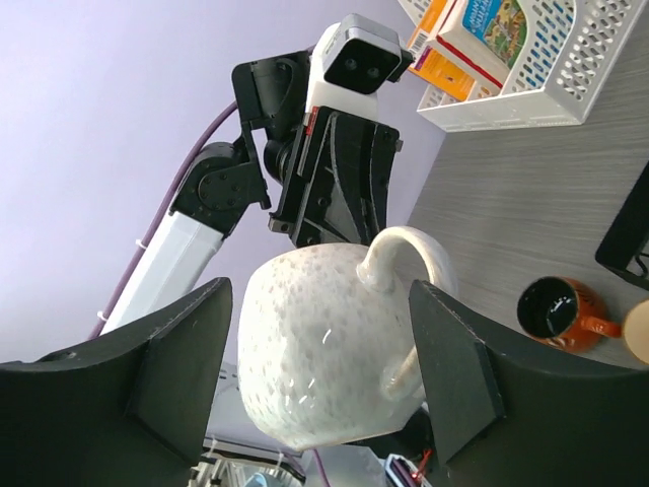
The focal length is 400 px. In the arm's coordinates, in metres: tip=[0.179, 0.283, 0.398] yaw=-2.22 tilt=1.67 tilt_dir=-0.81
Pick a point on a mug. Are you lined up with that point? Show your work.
Mug: at (330, 375)
Where the gripper would land, going straight down: (388, 320)
Gap right in the image ≈ -0.024 m
Gap up in the image ≈ -0.017 m
Image right, in the arm's axes = (cos(yaw), sin(yaw)) = (cos(-2.22), sin(-2.22)) = (-0.605, -0.797)
Image up, in the arm's axes = (-sin(yaw), cos(yaw)) = (0.797, -0.605)
Move = gap right × image right + gap up × image up = -0.024 × (-0.605, -0.797) + (-0.017) × (0.797, -0.605) = (0.001, 0.029) m
Goal = tip + move = (0.179, 0.283) + (0.001, 0.029) = (0.180, 0.312) m
Length of the move = √(0.001² + 0.029²) = 0.029 m
Lined up (within 0.02 m)? 0.029 ≥ 0.02, so no
